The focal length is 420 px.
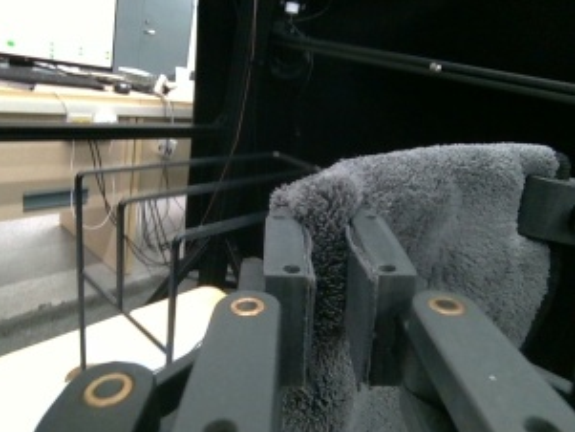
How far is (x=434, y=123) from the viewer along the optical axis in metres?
1.149

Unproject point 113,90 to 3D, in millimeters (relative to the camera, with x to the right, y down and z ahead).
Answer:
(-624, -449, 1470)

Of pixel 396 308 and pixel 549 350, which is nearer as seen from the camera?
pixel 396 308

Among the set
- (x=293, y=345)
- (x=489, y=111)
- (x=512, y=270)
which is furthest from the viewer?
(x=489, y=111)

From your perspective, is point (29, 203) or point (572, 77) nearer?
point (572, 77)

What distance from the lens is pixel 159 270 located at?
1.815 metres

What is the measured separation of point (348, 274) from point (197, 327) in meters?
0.505

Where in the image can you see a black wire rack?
(159, 226)

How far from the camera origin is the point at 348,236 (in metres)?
0.100

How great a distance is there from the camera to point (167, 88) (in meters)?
1.682

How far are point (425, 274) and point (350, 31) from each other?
127.2cm

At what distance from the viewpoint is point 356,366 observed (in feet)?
0.290

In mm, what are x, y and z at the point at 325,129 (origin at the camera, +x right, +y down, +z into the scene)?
(127, -290, 1394)

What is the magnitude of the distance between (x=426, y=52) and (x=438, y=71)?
0.375 ft

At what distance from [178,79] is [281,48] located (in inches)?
30.62

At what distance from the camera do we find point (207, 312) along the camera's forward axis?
605 mm

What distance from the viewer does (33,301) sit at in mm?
1455

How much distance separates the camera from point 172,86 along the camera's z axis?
1.753m
